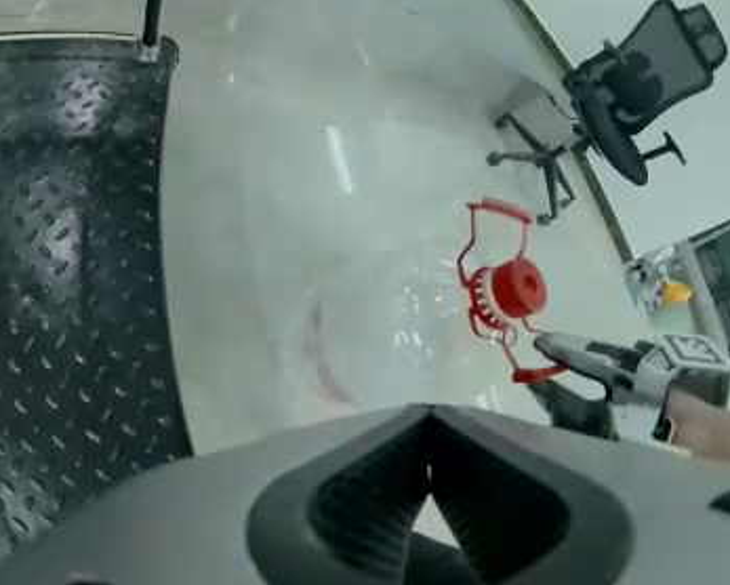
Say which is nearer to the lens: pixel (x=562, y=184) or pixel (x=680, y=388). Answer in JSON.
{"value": "pixel (x=680, y=388)"}
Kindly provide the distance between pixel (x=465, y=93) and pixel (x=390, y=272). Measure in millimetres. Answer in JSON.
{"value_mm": 1057}
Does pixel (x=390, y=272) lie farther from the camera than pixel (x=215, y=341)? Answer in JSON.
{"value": true}
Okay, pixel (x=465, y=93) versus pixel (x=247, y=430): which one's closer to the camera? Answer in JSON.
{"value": "pixel (x=247, y=430)"}
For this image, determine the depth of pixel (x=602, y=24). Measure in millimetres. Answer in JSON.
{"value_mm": 1478}
